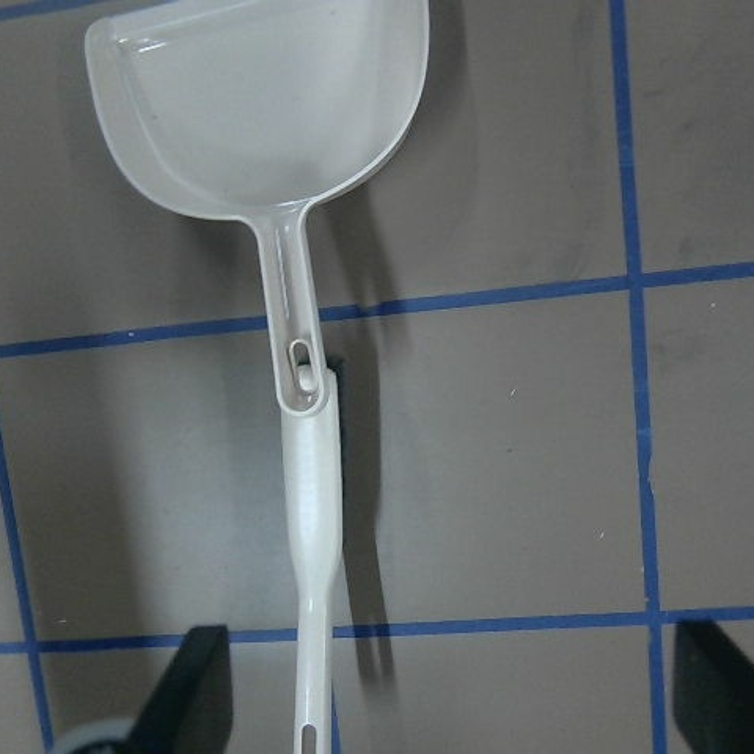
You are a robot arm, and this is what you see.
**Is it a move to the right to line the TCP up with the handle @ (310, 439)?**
No

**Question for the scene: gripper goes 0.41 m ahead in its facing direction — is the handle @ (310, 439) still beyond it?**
No

